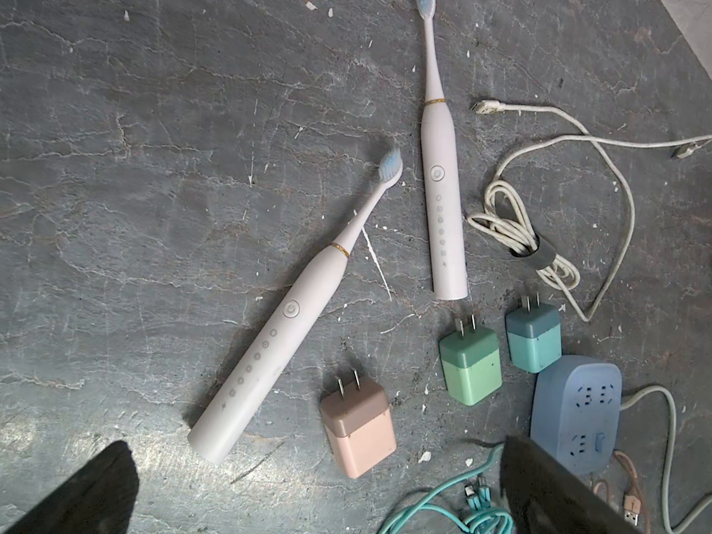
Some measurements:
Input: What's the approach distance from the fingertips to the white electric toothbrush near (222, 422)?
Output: Around 3.3 in forward.
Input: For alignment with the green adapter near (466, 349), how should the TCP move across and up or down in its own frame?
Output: Go 4.3 in right and 4.0 in down.
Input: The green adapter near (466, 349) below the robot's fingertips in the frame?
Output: No.
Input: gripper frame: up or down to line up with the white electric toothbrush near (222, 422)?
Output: It's down in the gripper's frame.
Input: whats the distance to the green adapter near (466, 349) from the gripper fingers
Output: Looks like 8.6 in.
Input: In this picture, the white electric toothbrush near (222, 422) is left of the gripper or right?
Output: Left, no doubt.
